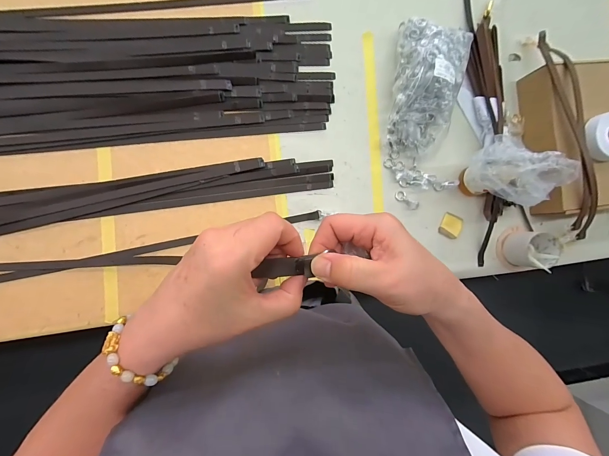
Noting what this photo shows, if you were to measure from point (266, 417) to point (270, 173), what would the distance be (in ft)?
1.541

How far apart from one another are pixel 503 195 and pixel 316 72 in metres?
0.456

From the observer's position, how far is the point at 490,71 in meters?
0.652

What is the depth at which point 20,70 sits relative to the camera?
52.4cm

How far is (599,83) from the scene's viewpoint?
0.736 m

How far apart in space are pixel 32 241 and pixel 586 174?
44.07 inches

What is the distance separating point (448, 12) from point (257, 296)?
2.621 ft

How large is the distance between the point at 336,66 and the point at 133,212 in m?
0.524

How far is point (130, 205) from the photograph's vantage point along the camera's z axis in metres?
0.565

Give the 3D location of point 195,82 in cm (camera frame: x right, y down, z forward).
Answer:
(-21.4, -28.7, 56.7)

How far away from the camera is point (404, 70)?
0.596 metres

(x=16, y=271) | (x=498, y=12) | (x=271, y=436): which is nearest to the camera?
(x=271, y=436)

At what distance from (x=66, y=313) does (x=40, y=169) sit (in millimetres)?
284

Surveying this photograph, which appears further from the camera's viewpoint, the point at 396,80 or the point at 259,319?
the point at 396,80

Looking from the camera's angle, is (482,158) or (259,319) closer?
(259,319)

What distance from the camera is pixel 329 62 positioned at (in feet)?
2.061

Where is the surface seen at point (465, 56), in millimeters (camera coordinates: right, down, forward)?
(331, -353, 591)

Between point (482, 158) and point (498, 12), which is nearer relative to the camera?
point (482, 158)

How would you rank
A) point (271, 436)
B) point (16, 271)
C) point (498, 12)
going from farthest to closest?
point (498, 12) > point (16, 271) > point (271, 436)

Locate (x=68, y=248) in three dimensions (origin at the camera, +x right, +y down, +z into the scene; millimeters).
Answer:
(-451, 39, 549)

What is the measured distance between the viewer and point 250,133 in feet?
1.979

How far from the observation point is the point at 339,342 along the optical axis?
0.883 ft

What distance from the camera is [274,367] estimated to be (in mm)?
237
